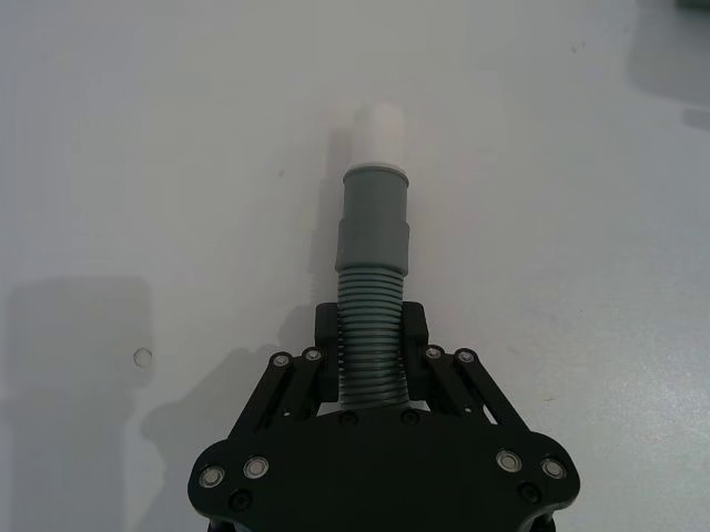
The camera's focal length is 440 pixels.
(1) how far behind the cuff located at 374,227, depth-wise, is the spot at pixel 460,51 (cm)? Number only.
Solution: 3.0
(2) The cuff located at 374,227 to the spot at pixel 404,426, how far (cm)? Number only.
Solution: 7.4
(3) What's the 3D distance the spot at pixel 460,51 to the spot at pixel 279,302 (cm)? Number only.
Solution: 13.1
